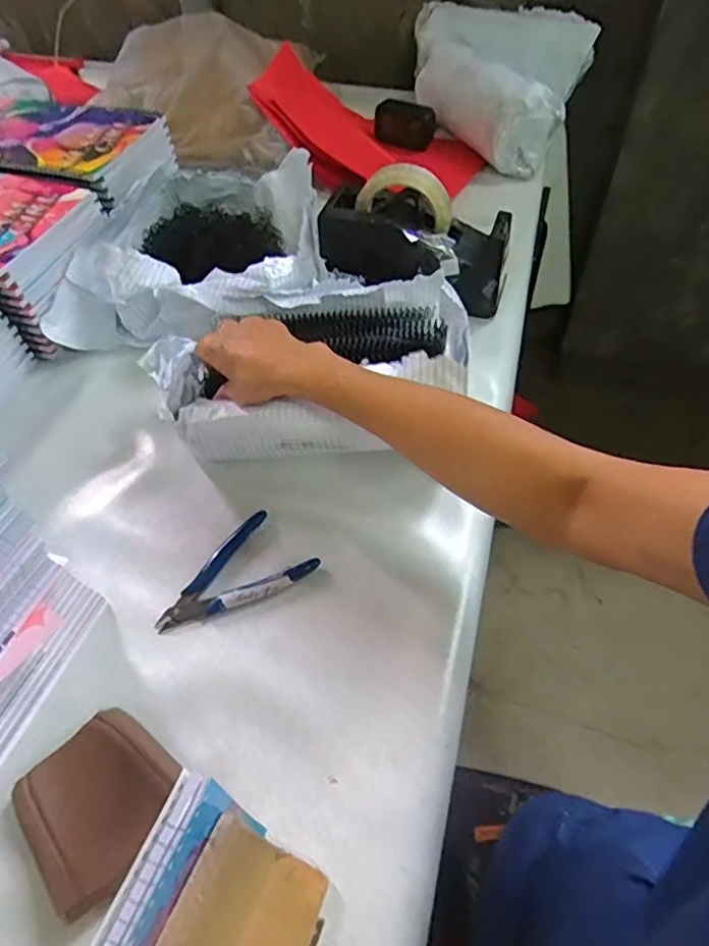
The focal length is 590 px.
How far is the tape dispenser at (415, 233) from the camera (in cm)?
63.3
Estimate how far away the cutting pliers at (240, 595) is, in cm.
46.0
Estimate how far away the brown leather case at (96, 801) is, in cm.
36.2
